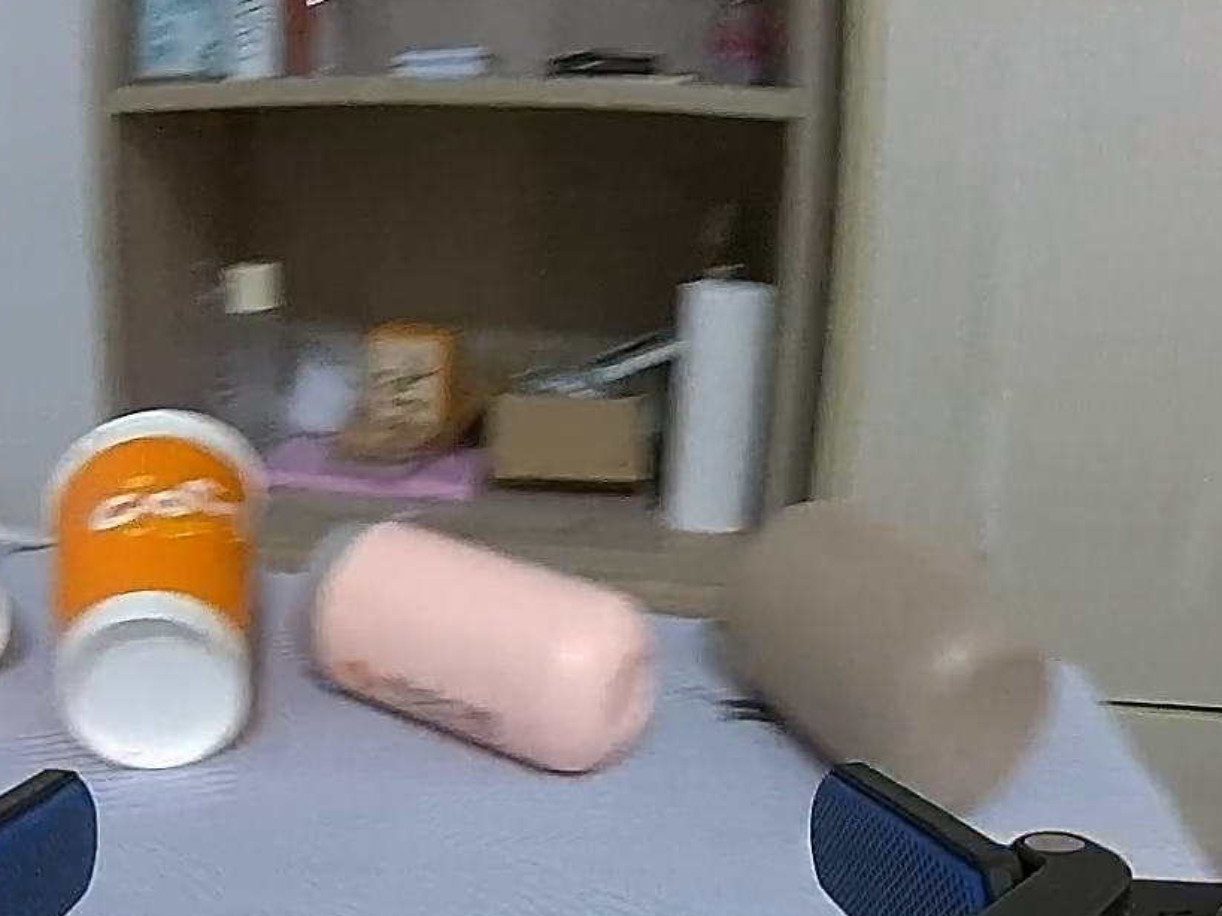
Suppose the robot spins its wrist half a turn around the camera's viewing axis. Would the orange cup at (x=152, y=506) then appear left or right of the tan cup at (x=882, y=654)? right
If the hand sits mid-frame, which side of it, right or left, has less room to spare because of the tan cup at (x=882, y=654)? right
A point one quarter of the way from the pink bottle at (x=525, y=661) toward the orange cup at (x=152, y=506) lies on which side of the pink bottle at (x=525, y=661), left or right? left
